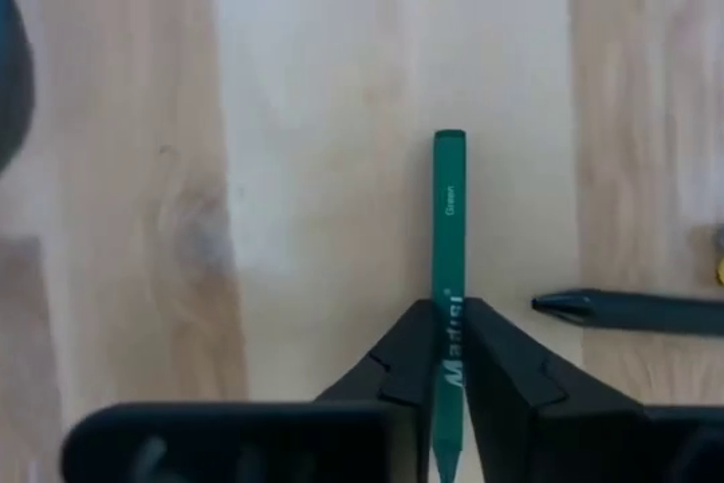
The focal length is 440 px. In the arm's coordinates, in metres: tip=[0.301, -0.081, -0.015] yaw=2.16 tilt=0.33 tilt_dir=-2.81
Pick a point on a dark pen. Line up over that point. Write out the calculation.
Dark pen: pixel (677, 315)
Where the gripper would land: (450, 321)
Error right in the image ≈ 0.054 m
Error up in the image ≈ 0.003 m
Image right, in the arm's axes = (cos(yaw), sin(yaw)) = (cos(2.16), sin(2.16)) = (-0.556, 0.831)
Image up, in the arm's axes = (-sin(yaw), cos(yaw)) = (-0.831, -0.556)
Move = error right * image right + error up * image up = 0.054 * (-0.556, 0.831) + 0.003 * (-0.831, -0.556) = (-0.033, 0.043) m
Target = tip + move = (0.301, -0.081) + (-0.033, 0.043) = (0.268, -0.038) m
Distance to move = sqrt((-0.033)^2 + 0.043^2) = 0.054 m
Lined up already (within 0.02 m)? 0.054 >= 0.02, so no
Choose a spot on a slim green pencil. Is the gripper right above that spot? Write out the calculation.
Slim green pencil: pixel (448, 256)
Where the gripper would land: (450, 321)
Error right in the image ≈ -0.003 m
Error up in the image ≈ 0.017 m
Image right, in the arm's axes = (cos(yaw), sin(yaw)) = (cos(2.16), sin(2.16)) = (-0.556, 0.831)
Image up, in the arm's axes = (-sin(yaw), cos(yaw)) = (-0.831, -0.556)
Move = error right * image right + error up * image up = -0.003 * (-0.556, 0.831) + 0.017 * (-0.831, -0.556) = (-0.012, -0.012) m
Target = tip + move = (0.301, -0.081) + (-0.012, -0.012) = (0.289, -0.093) m
Distance to move = sqrt((-0.012)^2 + (-0.012)^2) = 0.017 m
Lined up (within 0.02 m)? 0.017 < 0.02, so yes
